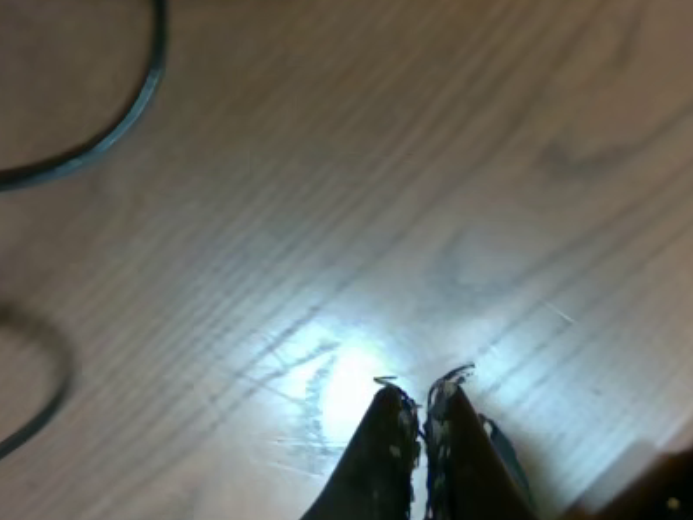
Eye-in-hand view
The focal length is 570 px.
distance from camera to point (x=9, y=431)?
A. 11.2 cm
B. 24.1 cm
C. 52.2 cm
B
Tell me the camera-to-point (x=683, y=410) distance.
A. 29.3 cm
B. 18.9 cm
A
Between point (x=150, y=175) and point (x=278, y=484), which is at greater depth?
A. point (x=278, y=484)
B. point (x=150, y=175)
A
